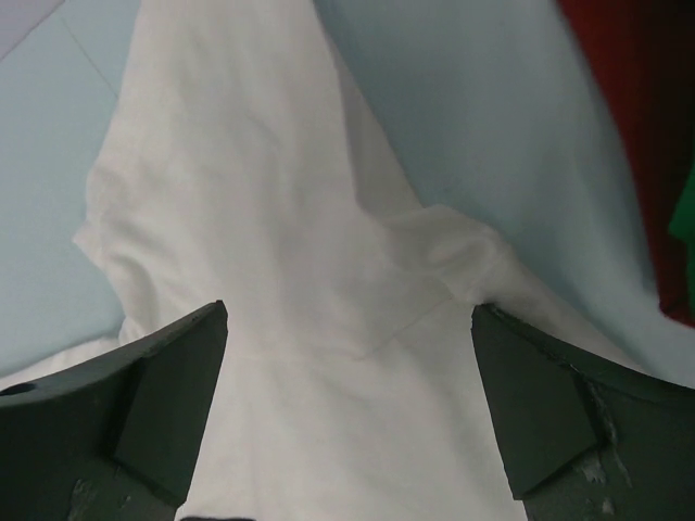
**As seen in the photo, which lies farther from the camera: point (543, 490) or point (493, 214)?
(1) point (543, 490)
(2) point (493, 214)**
(2)

